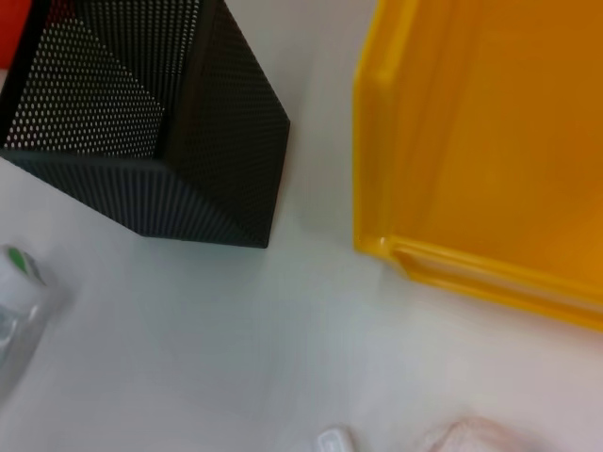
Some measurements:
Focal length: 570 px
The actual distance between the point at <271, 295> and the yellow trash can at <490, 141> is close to 12.9 centimeters.
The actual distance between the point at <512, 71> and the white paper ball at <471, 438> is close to 17.4 centimeters.
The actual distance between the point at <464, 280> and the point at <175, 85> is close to 17.2 centimeters.
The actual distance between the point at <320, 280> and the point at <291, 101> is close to 10.1 centimeters.
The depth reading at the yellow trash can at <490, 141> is 27.6 centimeters.
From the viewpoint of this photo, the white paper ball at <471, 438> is 23.9 centimeters away.
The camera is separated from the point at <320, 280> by 27.5 centimeters.
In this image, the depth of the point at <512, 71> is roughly 28.4 centimeters.
